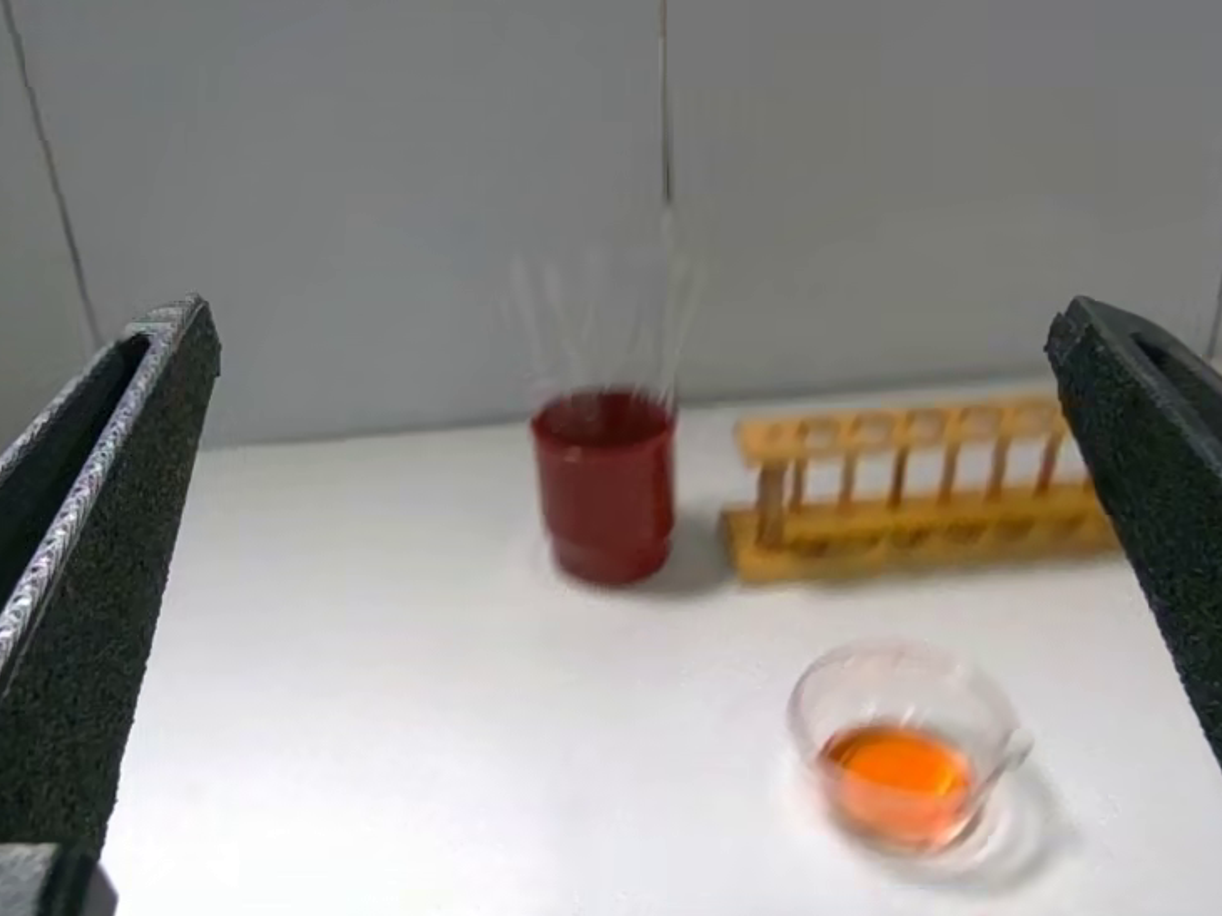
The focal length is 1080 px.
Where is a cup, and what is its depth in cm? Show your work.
Position in the image: (622, 532)
Opposite edges: (601, 390), (601, 584)
Size in the image = 584 - 390 = 194 px
Actual size ≈ 11.0 cm
Depth = focal length × actual size / size in the image = 1080 × 11.0 / 194 = 61.2 cm
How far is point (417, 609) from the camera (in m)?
0.588
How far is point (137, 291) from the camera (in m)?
0.756
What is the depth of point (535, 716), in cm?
50.9
